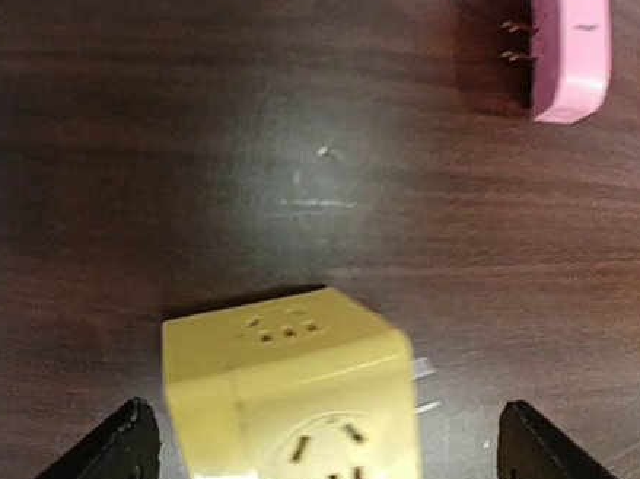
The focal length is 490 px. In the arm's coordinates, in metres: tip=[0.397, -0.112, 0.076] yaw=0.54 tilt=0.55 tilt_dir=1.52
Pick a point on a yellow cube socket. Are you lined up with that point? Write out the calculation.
Yellow cube socket: at (289, 392)
Where the gripper would land: (313, 412)
Offset right in the picture ≈ -0.005 m
Offset up in the picture ≈ 0.005 m
Picture right, in the arm's axes = (cos(yaw), sin(yaw)) = (cos(0.54), sin(0.54)) = (0.858, 0.514)
Picture up, in the arm's axes = (-sin(yaw), cos(yaw)) = (-0.514, 0.858)
Move = offset right × picture right + offset up × picture up = -0.005 × (0.858, 0.514) + 0.005 × (-0.514, 0.858) = (-0.007, 0.002) m
Target = tip + move = (0.397, -0.112) + (-0.007, 0.002) = (0.390, -0.110) m
Distance to move = √((-0.007)² + 0.002²) = 0.007 m
Lined up (within 0.02 m)? 0.007 < 0.02, so yes
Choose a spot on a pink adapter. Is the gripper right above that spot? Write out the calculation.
Pink adapter: at (570, 40)
Where the gripper would land: (313, 412)
Offset right in the picture ≈ 0.092 m
Offset up in the picture ≈ 0.100 m
Picture right, in the arm's axes = (cos(yaw), sin(yaw)) = (cos(0.54), sin(0.54)) = (0.858, 0.514)
Picture up, in the arm's axes = (-sin(yaw), cos(yaw)) = (-0.514, 0.858)
Move = offset right × picture right + offset up × picture up = 0.092 × (0.858, 0.514) + 0.100 × (-0.514, 0.858) = (0.028, 0.133) m
Target = tip + move = (0.397, -0.112) + (0.028, 0.133) = (0.425, 0.021) m
Distance to move = √(0.028² + 0.133²) = 0.136 m
Lined up (within 0.02 m)? 0.136 ≥ 0.02, so no
